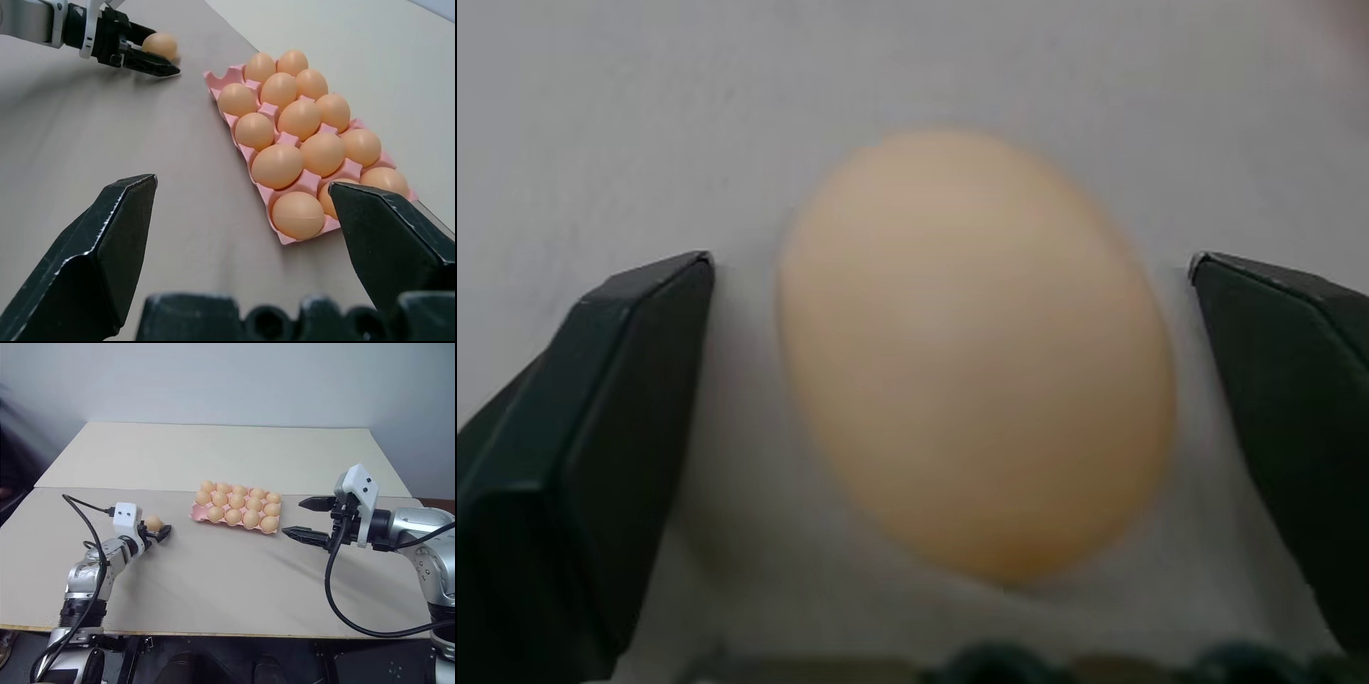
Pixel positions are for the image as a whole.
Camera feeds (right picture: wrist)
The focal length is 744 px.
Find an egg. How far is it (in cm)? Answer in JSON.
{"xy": [978, 351], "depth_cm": 7.5}
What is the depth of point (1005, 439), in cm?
7.2
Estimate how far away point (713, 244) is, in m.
0.108
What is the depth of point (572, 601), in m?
0.063
